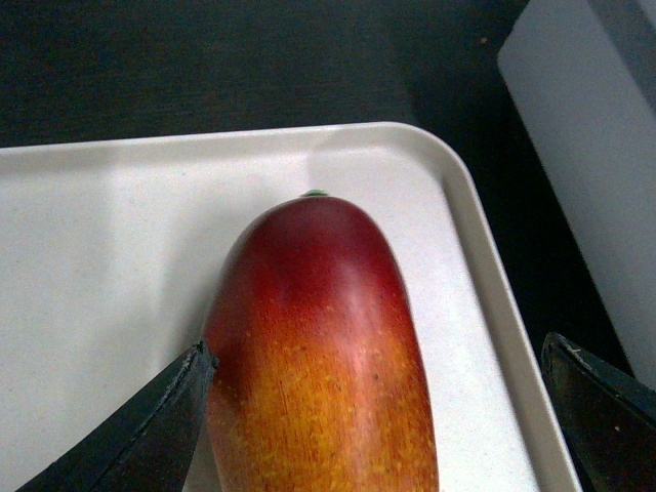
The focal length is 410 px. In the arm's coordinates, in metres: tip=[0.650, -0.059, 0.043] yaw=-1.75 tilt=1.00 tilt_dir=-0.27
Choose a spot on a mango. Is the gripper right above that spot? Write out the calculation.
Mango: pixel (323, 347)
Going straight down, the gripper lands at: (374, 348)
Gap right in the image ≈ -0.013 m
Gap up in the image ≈ -0.001 m
Image right, in the arm's axes = (cos(yaw), sin(yaw)) = (cos(-1.75), sin(-1.75)) = (-0.178, -0.984)
Image up, in the arm's axes = (-sin(yaw), cos(yaw)) = (0.984, -0.178)
Move = gap right · image right + gap up · image up = -0.013 · (-0.178, -0.984) + (-0.001) · (0.984, -0.178) = (0.001, 0.013) m
Goal = tip + move = (0.650, -0.059) + (0.001, 0.013) = (0.651, -0.046) m
Distance to move = √(0.001² + 0.013²) = 0.013 m
Lined up (within 0.02 m)? 0.013 < 0.02, so yes
